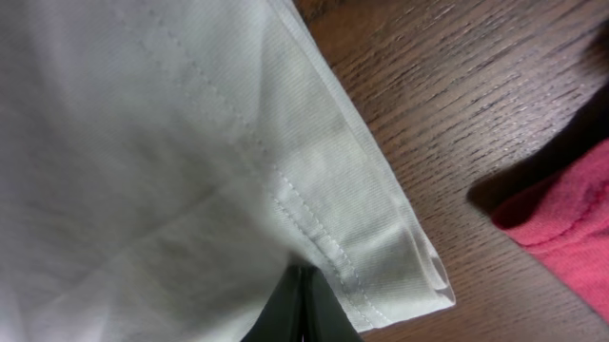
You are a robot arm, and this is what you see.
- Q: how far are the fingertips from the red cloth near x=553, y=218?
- My estimate: 6.9 cm.
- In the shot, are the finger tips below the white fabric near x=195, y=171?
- Yes.
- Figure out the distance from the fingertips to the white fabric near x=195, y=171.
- I'd put it at 4.7 cm.
